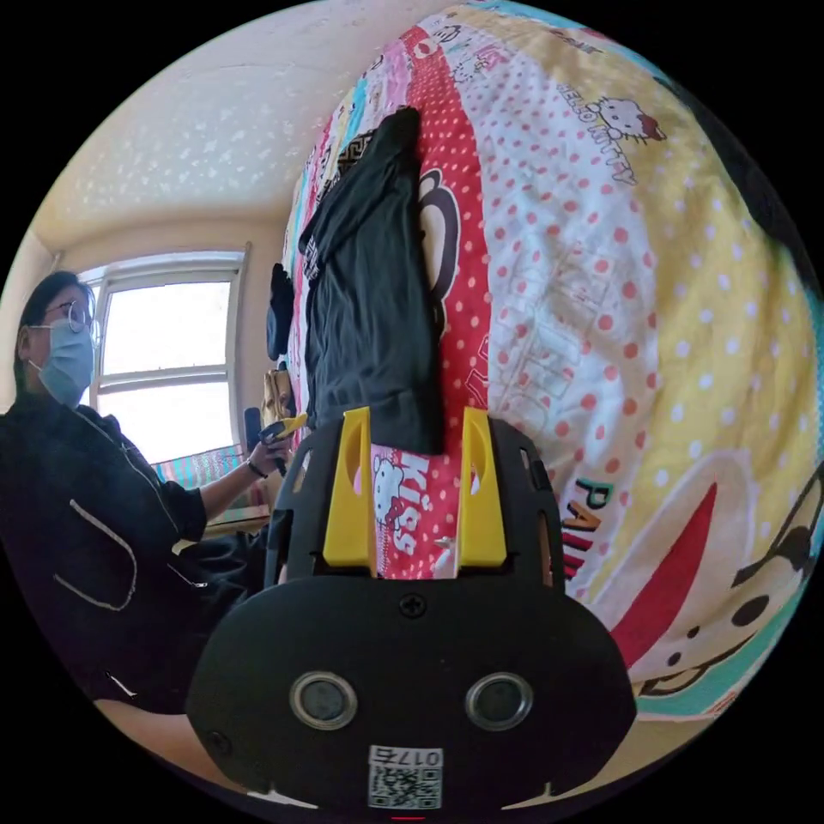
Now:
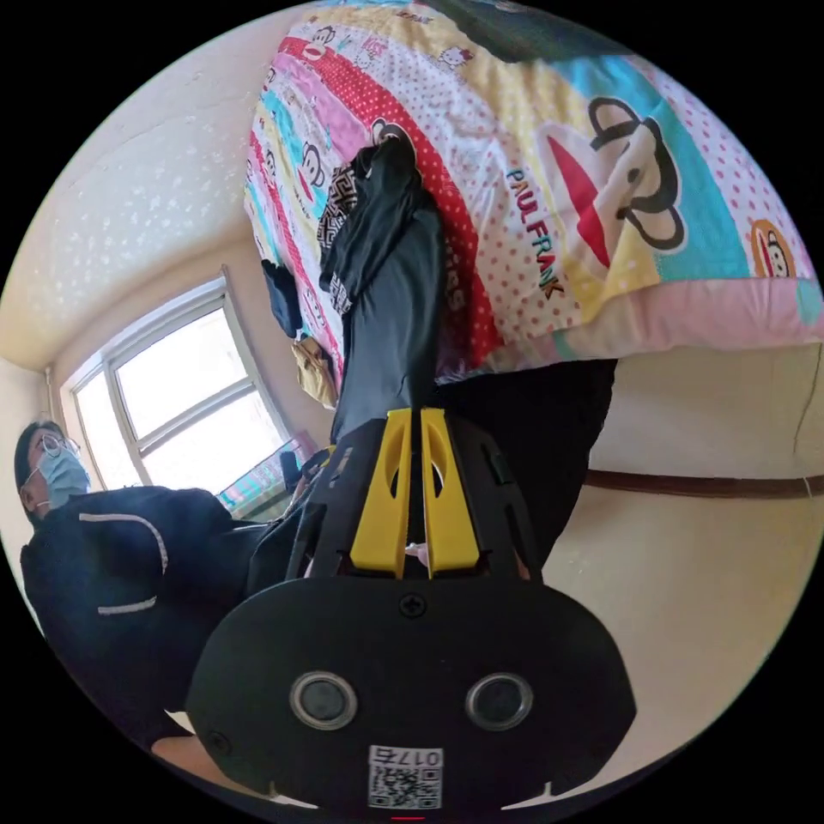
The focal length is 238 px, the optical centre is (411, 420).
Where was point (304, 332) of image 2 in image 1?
[284, 360]
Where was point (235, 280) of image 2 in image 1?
[253, 262]
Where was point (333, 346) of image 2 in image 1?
[299, 405]
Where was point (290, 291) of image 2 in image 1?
[286, 312]
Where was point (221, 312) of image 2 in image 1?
[227, 285]
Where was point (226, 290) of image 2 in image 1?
[241, 267]
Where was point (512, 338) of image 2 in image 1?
hidden
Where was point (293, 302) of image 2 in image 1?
[285, 325]
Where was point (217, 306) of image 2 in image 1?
[227, 279]
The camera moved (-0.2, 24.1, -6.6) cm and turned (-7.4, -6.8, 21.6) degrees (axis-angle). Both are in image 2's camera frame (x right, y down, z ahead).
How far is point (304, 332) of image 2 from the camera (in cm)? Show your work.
In image 1: (284, 360)
Lens distortion: too large to triangulate
Depth by eye ≈ 104.6 cm
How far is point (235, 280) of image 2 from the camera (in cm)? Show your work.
In image 1: (253, 262)
Lens distortion: too large to triangulate
Depth by eye ≈ 133.3 cm
